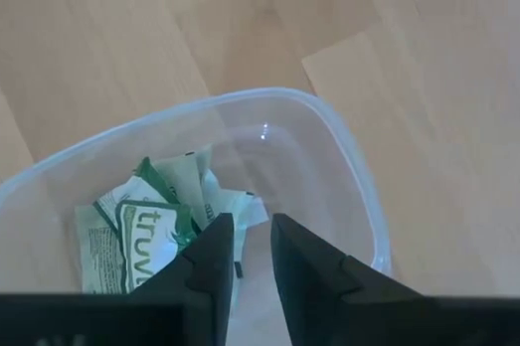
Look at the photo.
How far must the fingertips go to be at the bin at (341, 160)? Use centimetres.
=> 7.5
